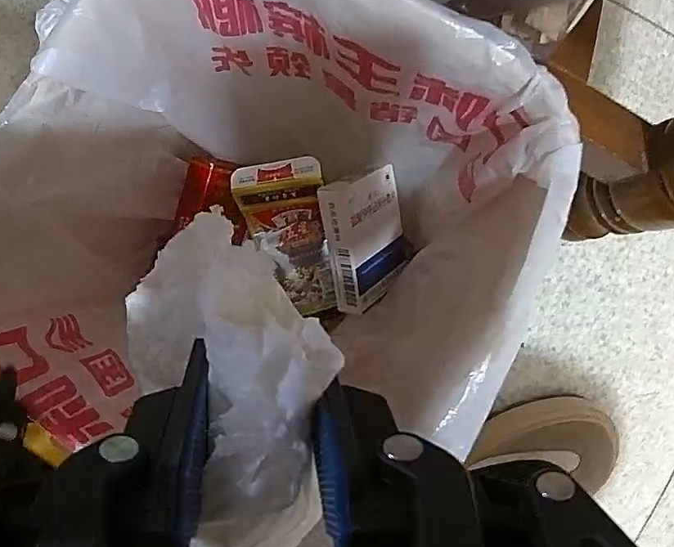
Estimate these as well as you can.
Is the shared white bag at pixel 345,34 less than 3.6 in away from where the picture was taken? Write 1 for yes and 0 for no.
0

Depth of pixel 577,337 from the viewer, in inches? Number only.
15.6

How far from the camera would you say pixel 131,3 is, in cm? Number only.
19.1

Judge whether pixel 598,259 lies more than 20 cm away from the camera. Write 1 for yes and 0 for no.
1

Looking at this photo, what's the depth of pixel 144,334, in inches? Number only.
4.8

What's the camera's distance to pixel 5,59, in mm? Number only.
406

